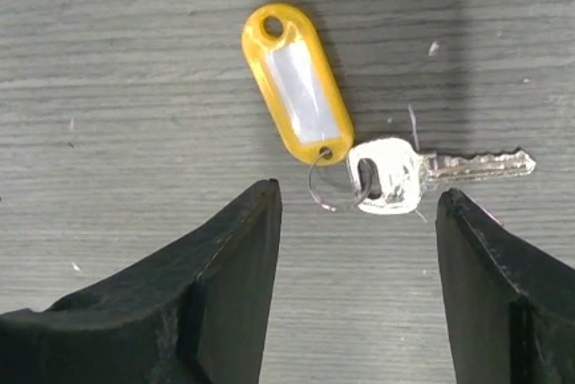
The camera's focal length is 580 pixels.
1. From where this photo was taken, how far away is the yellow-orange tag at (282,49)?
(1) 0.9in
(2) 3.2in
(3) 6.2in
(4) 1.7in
(3)
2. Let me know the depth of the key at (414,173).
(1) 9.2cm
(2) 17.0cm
(2)
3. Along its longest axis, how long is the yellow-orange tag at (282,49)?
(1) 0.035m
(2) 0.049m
(2)
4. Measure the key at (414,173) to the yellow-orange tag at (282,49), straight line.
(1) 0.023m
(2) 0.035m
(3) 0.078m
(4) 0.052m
(4)
